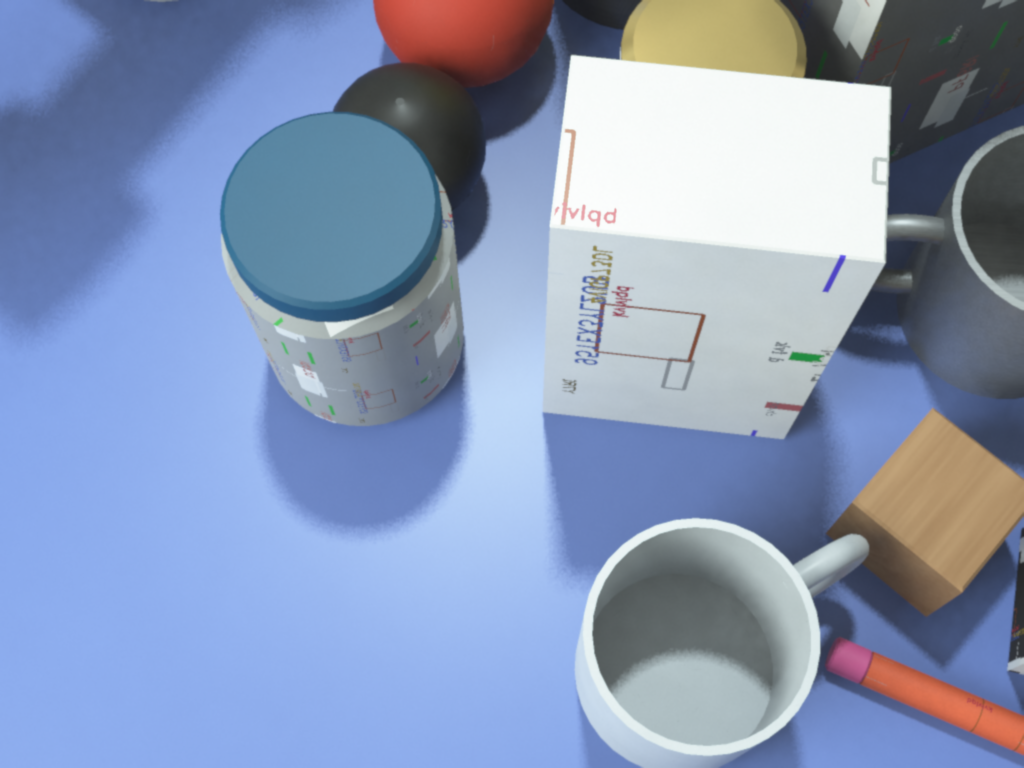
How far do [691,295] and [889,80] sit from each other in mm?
148

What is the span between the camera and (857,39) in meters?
0.499

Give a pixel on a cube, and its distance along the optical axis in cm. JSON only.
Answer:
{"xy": [934, 513], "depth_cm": 50.6}

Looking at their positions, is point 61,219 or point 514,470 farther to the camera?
point 61,219

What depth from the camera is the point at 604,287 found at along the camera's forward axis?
0.449 meters

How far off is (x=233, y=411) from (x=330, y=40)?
18.3 cm

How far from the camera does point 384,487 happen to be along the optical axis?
1.846ft

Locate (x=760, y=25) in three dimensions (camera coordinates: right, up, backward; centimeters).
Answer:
(8.8, 12.8, -49.4)

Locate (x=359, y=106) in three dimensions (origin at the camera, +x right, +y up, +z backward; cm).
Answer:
(-6.1, 11.0, -55.2)

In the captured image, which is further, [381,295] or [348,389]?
[348,389]

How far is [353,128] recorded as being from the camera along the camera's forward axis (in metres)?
0.482

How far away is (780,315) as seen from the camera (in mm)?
453

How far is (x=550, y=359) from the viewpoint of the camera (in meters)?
0.515

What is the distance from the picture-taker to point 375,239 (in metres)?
0.467

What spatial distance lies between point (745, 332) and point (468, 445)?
14.5cm

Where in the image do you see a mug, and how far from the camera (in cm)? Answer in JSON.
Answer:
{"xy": [952, 285], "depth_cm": 52.4}

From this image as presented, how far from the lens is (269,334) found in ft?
1.621

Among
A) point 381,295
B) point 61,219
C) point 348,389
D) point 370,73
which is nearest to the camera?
point 381,295

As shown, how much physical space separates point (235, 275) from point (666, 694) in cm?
22.5
